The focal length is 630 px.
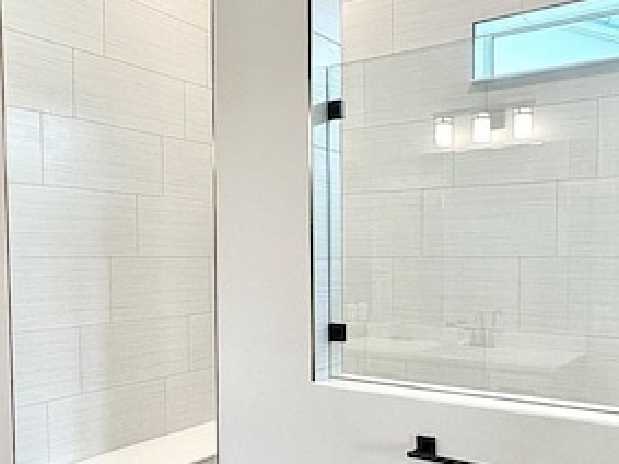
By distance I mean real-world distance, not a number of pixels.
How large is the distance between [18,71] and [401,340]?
183cm

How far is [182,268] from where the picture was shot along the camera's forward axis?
320cm

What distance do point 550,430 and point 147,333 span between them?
7.25 ft

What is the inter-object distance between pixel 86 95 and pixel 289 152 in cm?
153

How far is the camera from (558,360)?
1.52 meters

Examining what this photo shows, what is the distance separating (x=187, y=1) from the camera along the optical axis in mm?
3268

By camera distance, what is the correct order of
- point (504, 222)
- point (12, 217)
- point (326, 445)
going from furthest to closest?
point (12, 217) → point (504, 222) → point (326, 445)

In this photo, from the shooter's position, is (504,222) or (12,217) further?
(12,217)

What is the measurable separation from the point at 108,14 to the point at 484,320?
2153 millimetres

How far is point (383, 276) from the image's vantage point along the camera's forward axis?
1.74 m

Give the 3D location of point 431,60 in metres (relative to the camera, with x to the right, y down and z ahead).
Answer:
(0.37, -0.50, 1.88)

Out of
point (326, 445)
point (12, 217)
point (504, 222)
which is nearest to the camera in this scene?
point (326, 445)

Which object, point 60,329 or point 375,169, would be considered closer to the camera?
point 375,169

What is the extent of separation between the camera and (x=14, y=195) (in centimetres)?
254

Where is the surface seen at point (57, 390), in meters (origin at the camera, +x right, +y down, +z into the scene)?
(-1.00, 0.65, 2.66)

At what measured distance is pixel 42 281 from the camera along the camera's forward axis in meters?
2.62

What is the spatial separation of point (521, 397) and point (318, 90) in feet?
2.89

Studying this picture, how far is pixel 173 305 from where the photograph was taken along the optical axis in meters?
3.15

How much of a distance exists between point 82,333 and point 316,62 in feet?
5.64

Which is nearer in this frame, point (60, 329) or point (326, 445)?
point (326, 445)

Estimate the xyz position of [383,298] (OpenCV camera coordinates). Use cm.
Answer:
(21, 19, 171)

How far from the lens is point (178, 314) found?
3171 millimetres

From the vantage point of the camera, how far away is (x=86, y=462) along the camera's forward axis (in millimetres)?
2710
